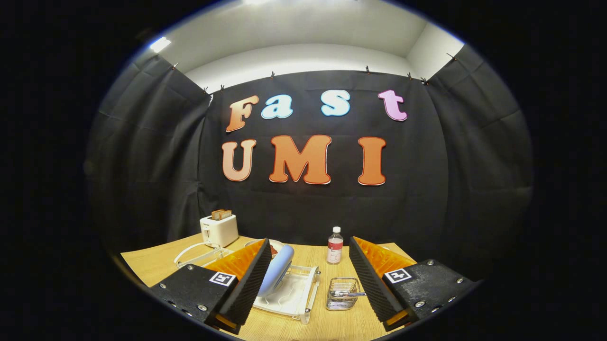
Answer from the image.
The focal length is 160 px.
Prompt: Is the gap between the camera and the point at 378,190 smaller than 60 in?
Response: yep

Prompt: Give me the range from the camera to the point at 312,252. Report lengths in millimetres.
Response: 639 mm

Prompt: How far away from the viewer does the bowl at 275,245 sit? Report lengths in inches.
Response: 26.8 in

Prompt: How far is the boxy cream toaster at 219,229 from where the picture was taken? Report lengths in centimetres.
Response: 57.5 cm

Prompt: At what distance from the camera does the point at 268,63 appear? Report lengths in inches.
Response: 40.3 in

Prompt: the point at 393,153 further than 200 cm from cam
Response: nope

